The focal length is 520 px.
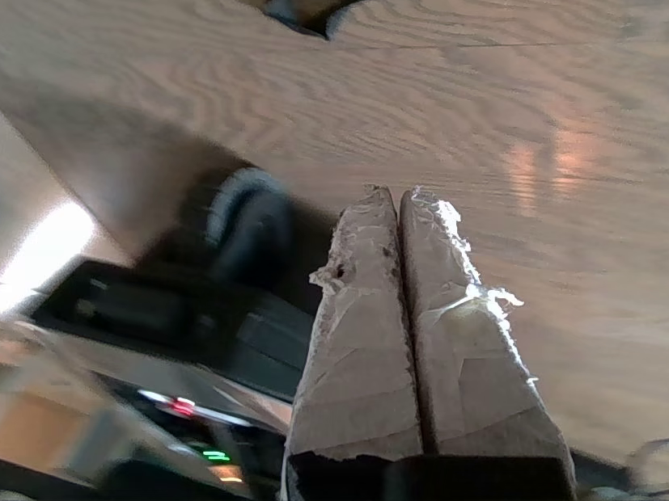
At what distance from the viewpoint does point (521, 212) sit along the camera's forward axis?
503 mm

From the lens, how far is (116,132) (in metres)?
0.657

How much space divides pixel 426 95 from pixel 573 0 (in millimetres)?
136

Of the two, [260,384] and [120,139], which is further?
[120,139]

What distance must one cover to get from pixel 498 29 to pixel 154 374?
16.05 inches

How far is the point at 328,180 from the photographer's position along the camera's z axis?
0.575 m

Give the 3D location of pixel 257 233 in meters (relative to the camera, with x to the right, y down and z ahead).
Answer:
(-0.083, -0.018, 0.566)

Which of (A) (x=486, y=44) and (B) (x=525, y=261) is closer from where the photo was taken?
(A) (x=486, y=44)

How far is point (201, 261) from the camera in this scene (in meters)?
0.519

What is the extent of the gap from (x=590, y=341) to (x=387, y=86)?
41.4cm

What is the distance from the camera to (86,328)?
0.478m

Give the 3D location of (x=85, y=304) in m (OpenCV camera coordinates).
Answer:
(-0.237, 0.051, 0.501)

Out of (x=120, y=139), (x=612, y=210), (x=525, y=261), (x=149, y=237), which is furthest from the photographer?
(x=149, y=237)

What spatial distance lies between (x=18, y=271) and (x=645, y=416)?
1.299m

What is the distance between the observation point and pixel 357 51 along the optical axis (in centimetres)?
43.0

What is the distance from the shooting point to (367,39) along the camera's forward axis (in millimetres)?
417

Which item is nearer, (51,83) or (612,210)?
(612,210)

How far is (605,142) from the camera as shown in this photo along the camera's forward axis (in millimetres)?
408

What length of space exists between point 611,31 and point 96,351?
49.5 centimetres

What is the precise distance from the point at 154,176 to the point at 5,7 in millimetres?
245

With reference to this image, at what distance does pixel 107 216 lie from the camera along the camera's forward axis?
0.850 m

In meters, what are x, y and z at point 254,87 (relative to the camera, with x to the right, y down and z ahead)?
(-0.078, -0.159, 0.507)

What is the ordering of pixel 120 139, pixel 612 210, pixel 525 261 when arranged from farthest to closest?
pixel 120 139, pixel 525 261, pixel 612 210
